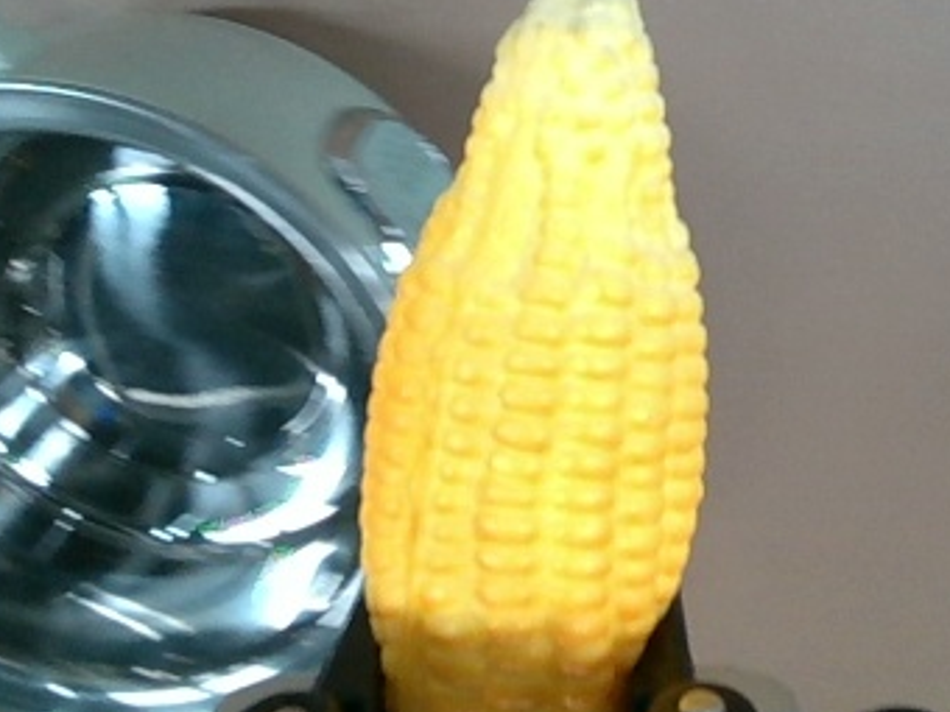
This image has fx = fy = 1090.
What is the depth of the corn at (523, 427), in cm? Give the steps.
Real span ≈ 3.9 cm
Edge pixels: (370, 417), (702, 439)
Span in pixels = √((702 − 370)² + (439 − 417)²) = 333 px
Depth = focal length × real span / span in pixels = 1090 × 3.9 / 333 = 12.8 cm
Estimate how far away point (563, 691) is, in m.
0.121
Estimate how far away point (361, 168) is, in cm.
33.9
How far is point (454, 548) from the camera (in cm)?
12.1
